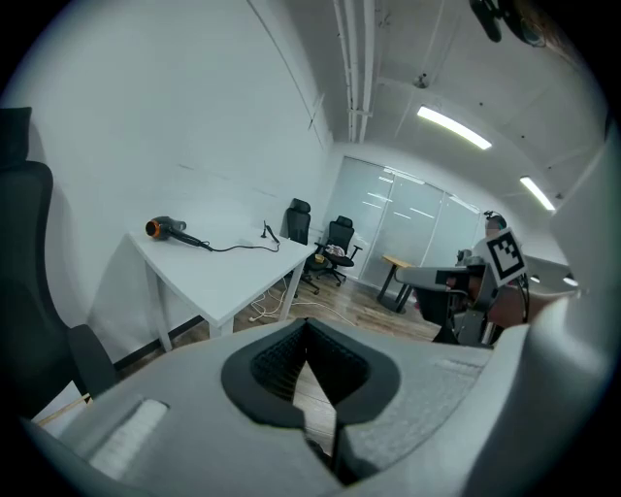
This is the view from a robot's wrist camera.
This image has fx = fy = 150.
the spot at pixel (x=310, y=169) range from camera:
2.0 meters
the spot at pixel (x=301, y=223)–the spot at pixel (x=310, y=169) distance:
0.8 meters
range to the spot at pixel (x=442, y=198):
2.3 meters
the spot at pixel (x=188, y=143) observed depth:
0.5 meters
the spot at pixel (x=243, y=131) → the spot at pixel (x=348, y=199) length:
2.4 meters
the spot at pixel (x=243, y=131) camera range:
0.7 meters
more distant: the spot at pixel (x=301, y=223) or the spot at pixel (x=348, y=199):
The spot at pixel (x=348, y=199)
